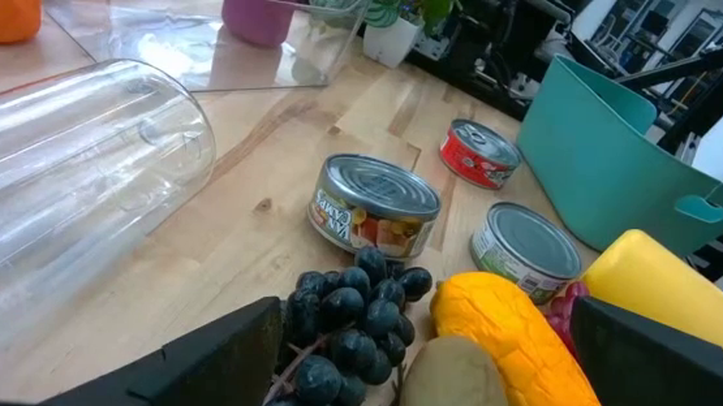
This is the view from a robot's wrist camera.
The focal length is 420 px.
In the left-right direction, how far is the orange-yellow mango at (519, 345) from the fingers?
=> It comes to 5.3 centimeters to the right.
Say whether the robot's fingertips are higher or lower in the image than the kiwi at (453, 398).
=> The robot's fingertips are higher in the image.
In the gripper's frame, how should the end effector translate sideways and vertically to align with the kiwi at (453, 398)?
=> Move the gripper 1.6 centimeters to the right and 6.7 centimeters down.
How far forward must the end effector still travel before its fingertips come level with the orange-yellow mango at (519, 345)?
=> 8.4 centimeters ahead.
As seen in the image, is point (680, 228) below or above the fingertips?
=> Point (680, 228) appears above the fingertips in the image.
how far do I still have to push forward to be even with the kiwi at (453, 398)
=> Approx. 4.6 centimeters.
